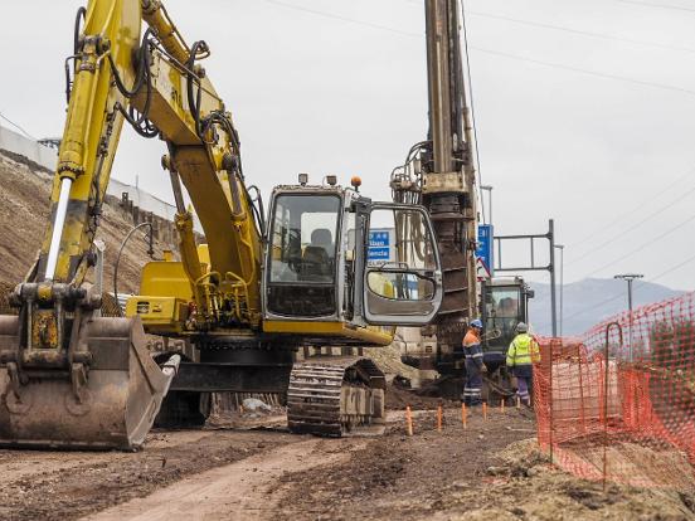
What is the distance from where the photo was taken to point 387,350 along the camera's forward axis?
45.5 m

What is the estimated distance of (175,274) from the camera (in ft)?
53.9

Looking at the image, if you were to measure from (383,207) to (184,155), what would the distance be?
2669mm

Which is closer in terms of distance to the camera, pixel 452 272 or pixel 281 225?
pixel 281 225

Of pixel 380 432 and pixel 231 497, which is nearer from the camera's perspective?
pixel 231 497

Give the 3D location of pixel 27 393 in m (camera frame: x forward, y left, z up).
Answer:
(10.84, 2.95, -1.22)

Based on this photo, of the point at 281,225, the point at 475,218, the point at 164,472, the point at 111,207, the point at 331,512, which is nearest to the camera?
the point at 331,512

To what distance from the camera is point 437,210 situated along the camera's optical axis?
2287cm

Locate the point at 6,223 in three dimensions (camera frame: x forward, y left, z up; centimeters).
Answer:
(3455, 998, 109)

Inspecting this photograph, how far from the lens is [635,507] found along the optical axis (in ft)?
24.8

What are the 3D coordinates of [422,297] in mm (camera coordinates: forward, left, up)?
(15398, -974, -483)

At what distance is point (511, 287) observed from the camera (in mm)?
28150

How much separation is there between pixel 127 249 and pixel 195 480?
33919mm

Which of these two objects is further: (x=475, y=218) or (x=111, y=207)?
(x=111, y=207)

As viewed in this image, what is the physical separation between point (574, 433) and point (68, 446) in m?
4.89

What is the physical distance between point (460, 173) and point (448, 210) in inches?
30.0

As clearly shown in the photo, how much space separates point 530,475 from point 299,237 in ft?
21.9

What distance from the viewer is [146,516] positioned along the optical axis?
25.3 ft

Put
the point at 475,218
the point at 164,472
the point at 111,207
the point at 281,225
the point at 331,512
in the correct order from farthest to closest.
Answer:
the point at 111,207, the point at 475,218, the point at 281,225, the point at 164,472, the point at 331,512

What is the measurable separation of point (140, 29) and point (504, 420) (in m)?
7.93

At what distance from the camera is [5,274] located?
94.0 feet

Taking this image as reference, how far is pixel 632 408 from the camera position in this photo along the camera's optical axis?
41.2ft

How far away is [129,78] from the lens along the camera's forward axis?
39.3 ft
